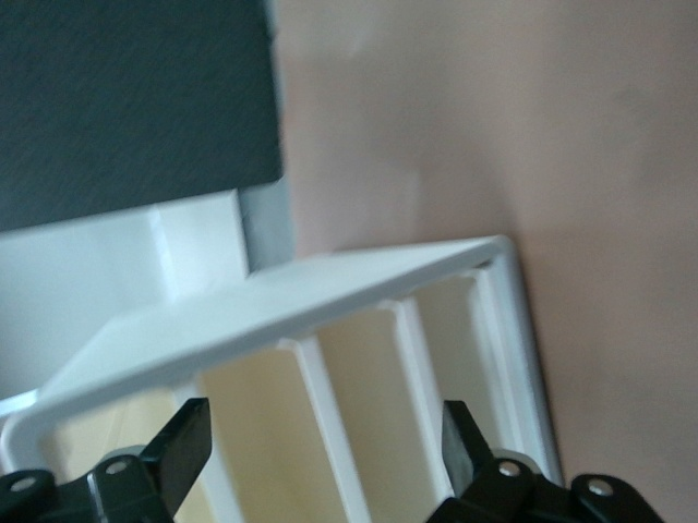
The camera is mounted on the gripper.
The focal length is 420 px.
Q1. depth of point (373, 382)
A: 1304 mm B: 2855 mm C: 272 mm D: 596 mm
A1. C

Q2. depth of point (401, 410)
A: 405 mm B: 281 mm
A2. B

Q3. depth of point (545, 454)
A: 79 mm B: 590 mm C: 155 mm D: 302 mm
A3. D

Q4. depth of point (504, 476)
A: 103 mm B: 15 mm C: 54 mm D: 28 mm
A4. A

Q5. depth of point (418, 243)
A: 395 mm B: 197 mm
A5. A

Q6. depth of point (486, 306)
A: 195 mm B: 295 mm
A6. B

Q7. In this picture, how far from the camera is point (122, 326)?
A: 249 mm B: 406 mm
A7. B

